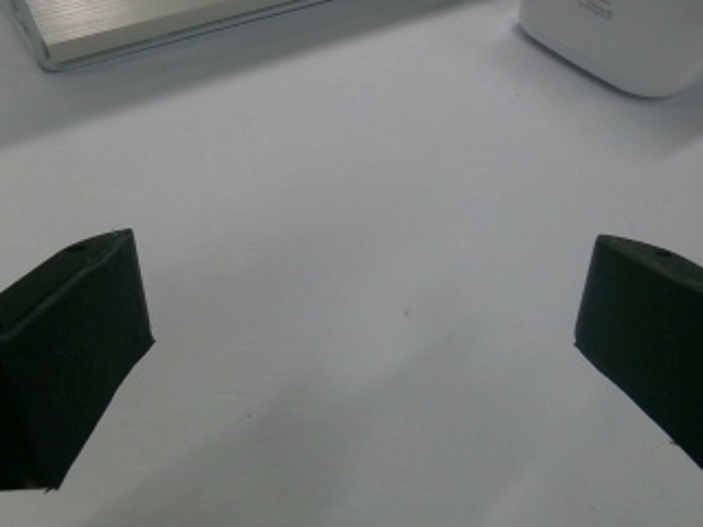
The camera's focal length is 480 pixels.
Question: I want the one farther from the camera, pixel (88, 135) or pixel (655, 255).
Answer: pixel (88, 135)

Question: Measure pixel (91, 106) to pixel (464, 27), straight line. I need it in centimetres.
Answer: 21.7

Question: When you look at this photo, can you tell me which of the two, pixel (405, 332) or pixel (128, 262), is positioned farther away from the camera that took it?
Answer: pixel (405, 332)

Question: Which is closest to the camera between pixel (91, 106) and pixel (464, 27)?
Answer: pixel (91, 106)

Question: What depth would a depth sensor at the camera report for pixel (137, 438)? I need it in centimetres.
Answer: 12.7

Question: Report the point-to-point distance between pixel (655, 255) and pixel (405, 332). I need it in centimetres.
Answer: 8.3

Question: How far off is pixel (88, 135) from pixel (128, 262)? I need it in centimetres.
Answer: 14.6

